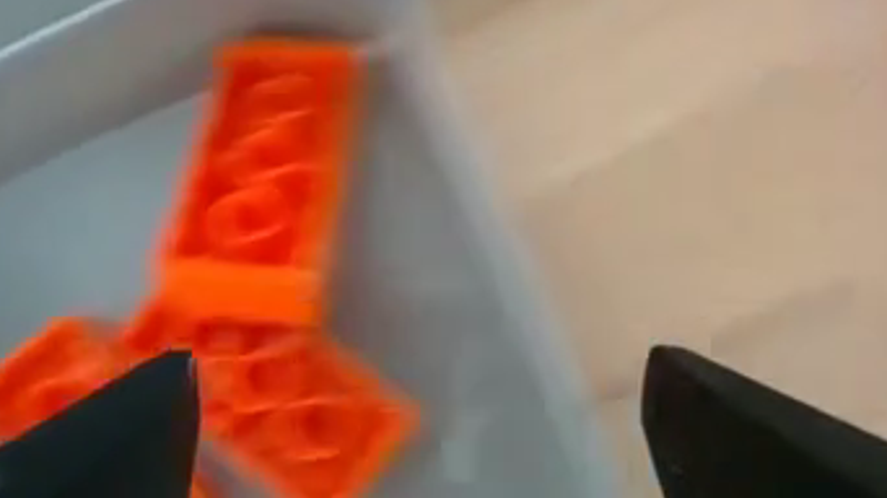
**Checking alignment with the glossy orange bricks at (260, 296): does the arm go left or right?**
left

**How far does the glossy orange bricks at (260, 296) lie from the point of view of this shot, in m?**
0.174

